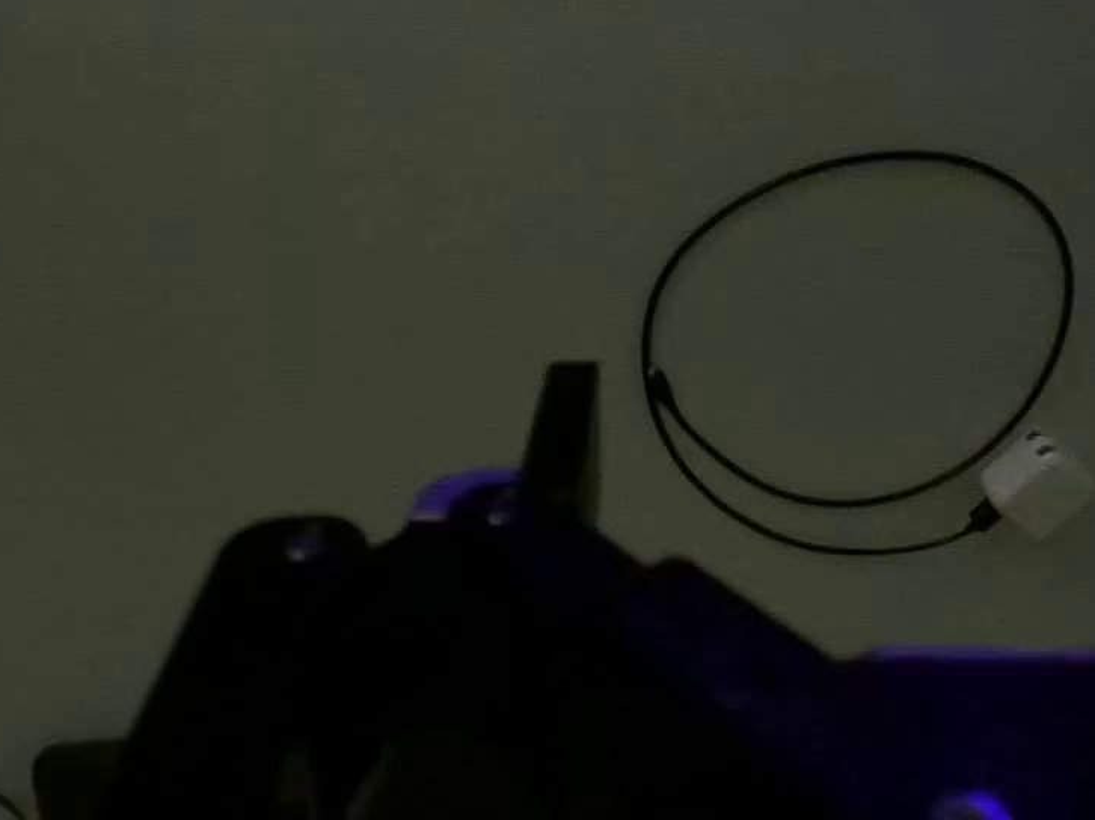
A grasp on the small white plug near (x=1041, y=486) requires a jaw opening of about 0.049m.
The camera's distance to the small white plug near (x=1041, y=486) comes out to 0.580m.
